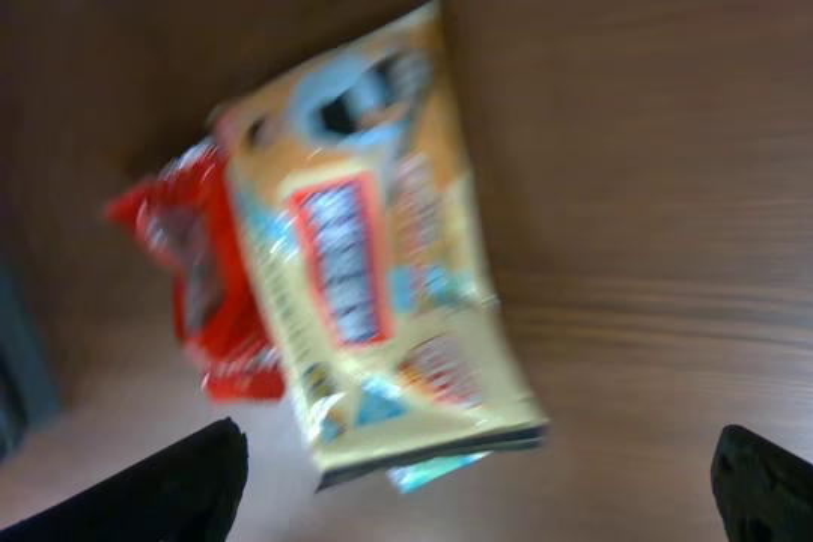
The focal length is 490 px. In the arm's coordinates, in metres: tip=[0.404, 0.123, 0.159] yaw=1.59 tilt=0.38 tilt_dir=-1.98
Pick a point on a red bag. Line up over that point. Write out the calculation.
Red bag: at (172, 211)
Spot straight below the gripper: (591, 254)
Gap right in the image ~ -0.233 m
Gap up in the image ~ 0.015 m
Image right, in the arm's axes = (cos(yaw), sin(yaw)) = (cos(1.59), sin(1.59)) = (-0.019, 1.000)
Image up, in the arm's axes = (-sin(yaw), cos(yaw)) = (-1.000, -0.019)
Move = gap right * image right + gap up * image up = -0.233 * (-0.019, 1.000) + 0.015 * (-1.000, -0.019) = (-0.011, -0.233) m
Target = tip + move = (0.404, 0.123) + (-0.011, -0.233) = (0.393, -0.110) m
Distance to move = sqrt((-0.011)**2 + (-0.233)**2) = 0.233 m
Lined up before moving (within 0.02 m)? 0.233 >= 0.02, so no
